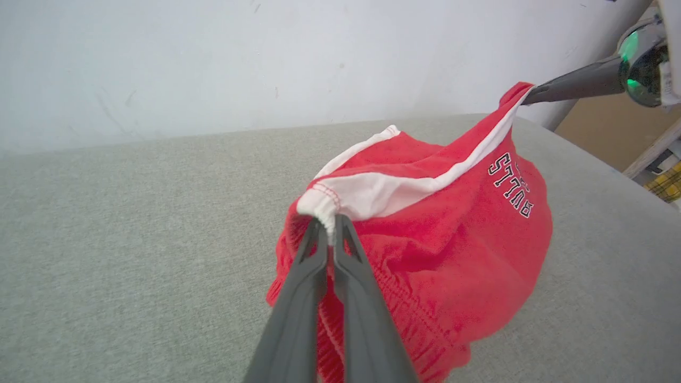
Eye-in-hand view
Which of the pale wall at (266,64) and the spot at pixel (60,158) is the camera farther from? the pale wall at (266,64)
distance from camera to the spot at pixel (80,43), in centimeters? 32.9 cm
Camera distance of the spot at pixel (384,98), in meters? 0.592 m
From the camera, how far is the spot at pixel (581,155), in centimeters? 50.8 cm
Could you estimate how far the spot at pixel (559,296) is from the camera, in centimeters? 23.3 cm
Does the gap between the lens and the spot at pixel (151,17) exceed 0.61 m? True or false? false
